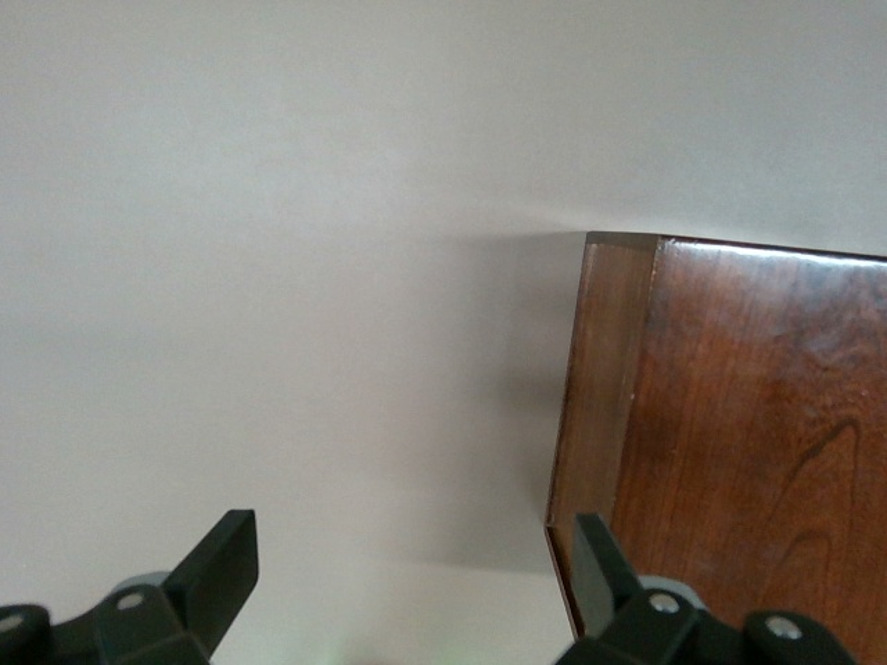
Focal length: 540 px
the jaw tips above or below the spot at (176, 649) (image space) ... above
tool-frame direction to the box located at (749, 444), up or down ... down
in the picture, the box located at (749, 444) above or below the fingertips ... above
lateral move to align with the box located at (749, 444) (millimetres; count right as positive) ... 227
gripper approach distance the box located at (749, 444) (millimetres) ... 219
